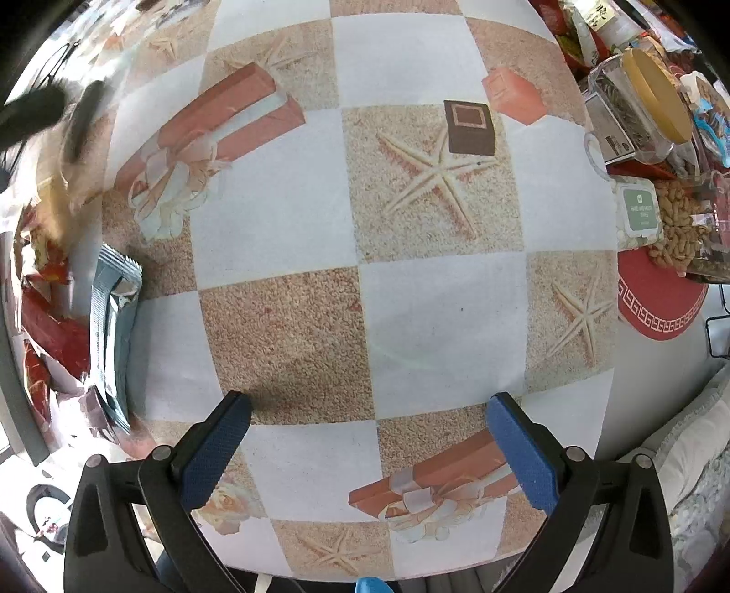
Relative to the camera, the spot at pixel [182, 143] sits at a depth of 1.8 inches.
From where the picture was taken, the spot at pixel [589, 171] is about 1.8 inches away.
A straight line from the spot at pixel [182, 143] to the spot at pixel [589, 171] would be 3.7 inches long.
